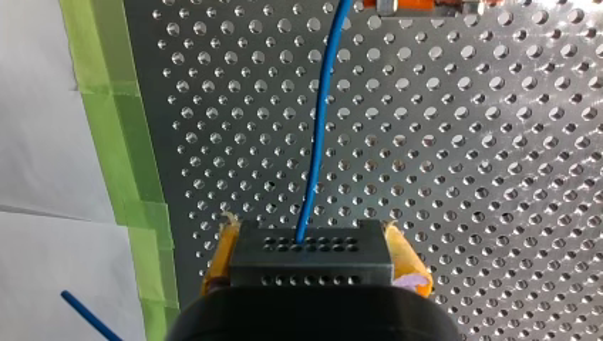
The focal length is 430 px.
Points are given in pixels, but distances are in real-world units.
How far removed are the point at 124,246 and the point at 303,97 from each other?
22.2 centimetres

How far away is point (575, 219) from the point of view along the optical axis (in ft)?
1.03

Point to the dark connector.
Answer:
(310, 259)

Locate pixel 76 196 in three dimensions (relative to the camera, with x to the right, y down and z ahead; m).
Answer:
(-0.201, 0.013, 0.380)

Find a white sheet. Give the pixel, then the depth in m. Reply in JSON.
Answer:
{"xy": [44, 142], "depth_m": 0.361}

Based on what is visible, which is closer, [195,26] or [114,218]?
[195,26]

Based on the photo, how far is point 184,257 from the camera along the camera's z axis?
15.31 inches

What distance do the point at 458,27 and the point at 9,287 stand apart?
0.50 metres

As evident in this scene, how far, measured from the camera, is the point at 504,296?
351 mm

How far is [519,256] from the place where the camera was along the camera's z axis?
334 millimetres

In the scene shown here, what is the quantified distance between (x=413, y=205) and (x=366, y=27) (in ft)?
0.45

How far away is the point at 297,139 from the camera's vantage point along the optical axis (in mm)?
323

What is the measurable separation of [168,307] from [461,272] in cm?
27.4

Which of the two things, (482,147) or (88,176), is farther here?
(88,176)

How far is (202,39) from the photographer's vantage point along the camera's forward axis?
0.30 m

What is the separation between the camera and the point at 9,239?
420 millimetres

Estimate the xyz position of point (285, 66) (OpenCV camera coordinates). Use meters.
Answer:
(-0.013, -0.082, 0.301)

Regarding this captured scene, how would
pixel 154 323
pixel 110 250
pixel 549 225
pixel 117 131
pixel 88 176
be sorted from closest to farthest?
pixel 549 225 < pixel 117 131 < pixel 88 176 < pixel 110 250 < pixel 154 323

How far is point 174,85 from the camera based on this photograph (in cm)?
32.0
